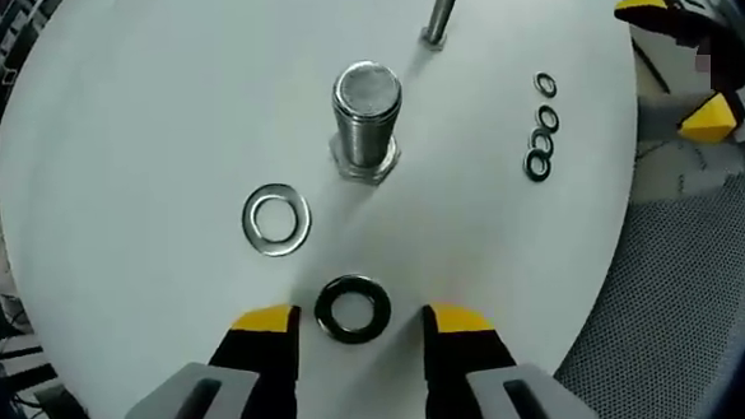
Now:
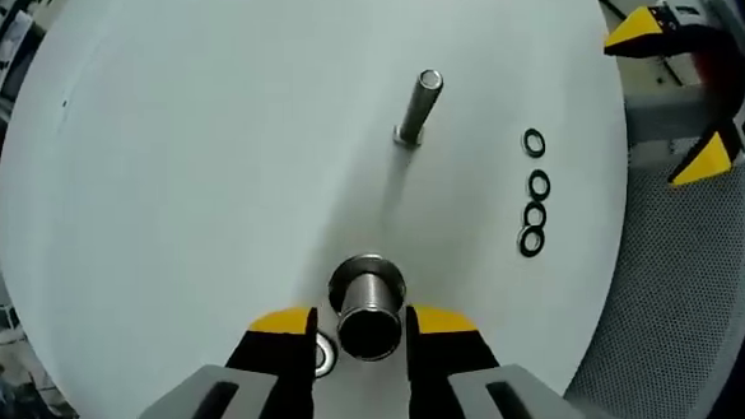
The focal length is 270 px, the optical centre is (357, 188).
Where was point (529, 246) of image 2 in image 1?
[535, 169]
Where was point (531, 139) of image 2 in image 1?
[543, 81]
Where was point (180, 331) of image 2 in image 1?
[154, 184]
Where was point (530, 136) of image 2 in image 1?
[542, 78]
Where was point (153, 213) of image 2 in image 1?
[177, 69]
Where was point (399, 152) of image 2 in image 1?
[422, 50]
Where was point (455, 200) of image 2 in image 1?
[467, 101]
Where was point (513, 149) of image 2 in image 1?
[526, 82]
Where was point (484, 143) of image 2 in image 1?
[500, 68]
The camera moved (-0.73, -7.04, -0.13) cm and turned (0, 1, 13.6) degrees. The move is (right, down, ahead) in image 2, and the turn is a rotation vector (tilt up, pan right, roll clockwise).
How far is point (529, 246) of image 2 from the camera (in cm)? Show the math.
Same point in image 1: (535, 169)
Lens distortion: too large to triangulate
Estimated depth ≈ 13.9 cm
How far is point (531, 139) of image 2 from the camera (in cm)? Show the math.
Same point in image 1: (543, 81)
Lens distortion: too large to triangulate
Estimated depth ≈ 14.8 cm
